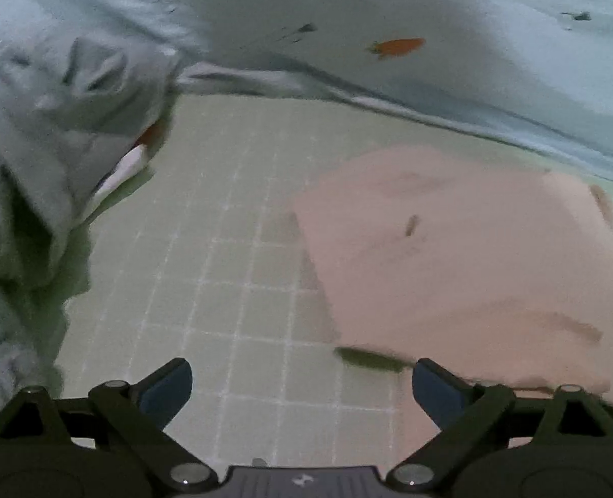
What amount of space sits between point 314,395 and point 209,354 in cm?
8.0

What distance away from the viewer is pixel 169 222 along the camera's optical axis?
34.3cm

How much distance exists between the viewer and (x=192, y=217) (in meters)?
0.35

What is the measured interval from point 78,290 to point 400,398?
0.898 feet

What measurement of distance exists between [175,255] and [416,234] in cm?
22.0

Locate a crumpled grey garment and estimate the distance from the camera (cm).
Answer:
[8, 189], 21.3 cm

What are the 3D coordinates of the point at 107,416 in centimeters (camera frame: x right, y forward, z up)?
(-4.6, 7.3, -3.8)

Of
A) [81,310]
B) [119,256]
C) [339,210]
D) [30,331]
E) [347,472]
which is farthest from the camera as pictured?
[339,210]

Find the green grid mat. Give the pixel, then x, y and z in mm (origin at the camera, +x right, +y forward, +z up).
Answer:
(221, 260), at (-71, 315, -10)

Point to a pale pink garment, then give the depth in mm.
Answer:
[480,260], 333 mm

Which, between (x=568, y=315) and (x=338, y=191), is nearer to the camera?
(x=568, y=315)

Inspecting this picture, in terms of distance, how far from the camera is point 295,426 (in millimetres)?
226

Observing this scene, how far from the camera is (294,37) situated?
44.7cm

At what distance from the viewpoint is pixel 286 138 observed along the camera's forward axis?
450 mm

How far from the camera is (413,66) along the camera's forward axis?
445 millimetres

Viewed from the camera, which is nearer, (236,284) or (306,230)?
(236,284)

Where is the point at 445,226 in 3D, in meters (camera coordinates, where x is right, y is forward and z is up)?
(0.138, 0.361, 0.024)

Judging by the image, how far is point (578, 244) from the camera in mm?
358

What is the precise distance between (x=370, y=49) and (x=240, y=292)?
35.3 cm

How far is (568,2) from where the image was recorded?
12.97 inches
